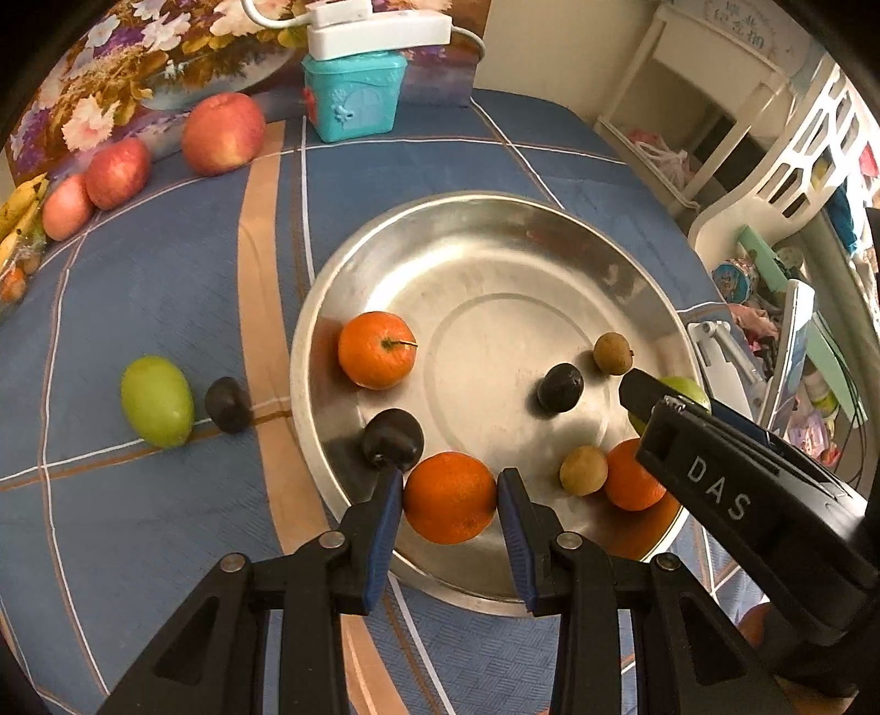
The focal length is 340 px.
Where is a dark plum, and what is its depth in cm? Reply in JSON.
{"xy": [227, 403], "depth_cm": 13.1}
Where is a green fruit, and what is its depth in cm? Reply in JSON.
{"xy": [157, 400], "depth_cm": 11.3}
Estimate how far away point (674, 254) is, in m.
0.269
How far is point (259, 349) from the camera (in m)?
0.161
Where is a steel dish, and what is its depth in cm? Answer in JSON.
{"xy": [495, 241], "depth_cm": 20.6}
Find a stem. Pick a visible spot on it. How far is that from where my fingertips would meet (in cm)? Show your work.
Where the fingertips would meet: pixel (444, 473), depth ≈ 13.1 cm
Stem: pixel (389, 342), depth ≈ 14.5 cm
Ahead = object depth − fingertip depth = 14.5 − 13.1 = 1.4 cm
Right of the fingertips ≈ -2.4 cm
Down from the fingertips ≈ -5.4 cm
Distance = √(ahead² + right² + down²) = √(1.4² + (-2.4)² + (-5.4)²) = 6.1 cm
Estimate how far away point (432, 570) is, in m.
0.118
